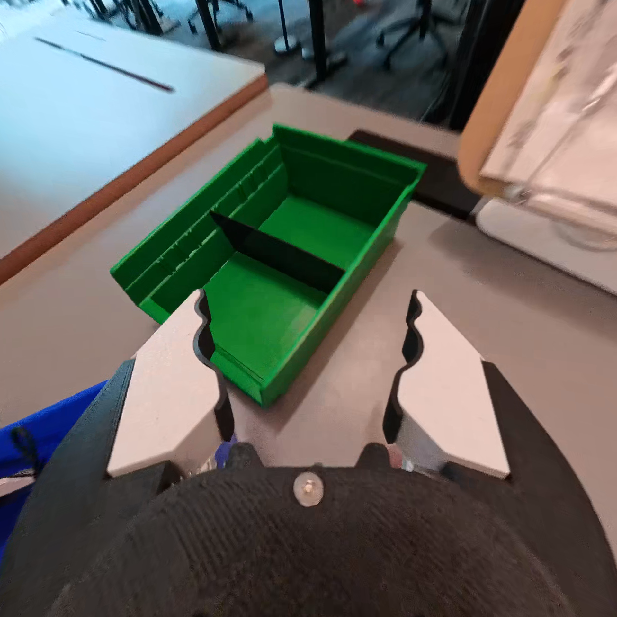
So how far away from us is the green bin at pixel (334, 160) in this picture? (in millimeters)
about 333 mm

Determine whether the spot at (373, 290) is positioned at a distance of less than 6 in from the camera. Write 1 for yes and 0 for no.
0

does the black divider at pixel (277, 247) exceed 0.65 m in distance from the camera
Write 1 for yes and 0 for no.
0

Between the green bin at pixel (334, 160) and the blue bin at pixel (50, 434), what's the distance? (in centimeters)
about 41.2 cm

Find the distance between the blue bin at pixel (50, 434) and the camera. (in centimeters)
about 22.7 cm

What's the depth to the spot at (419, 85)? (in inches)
about 70.7 in

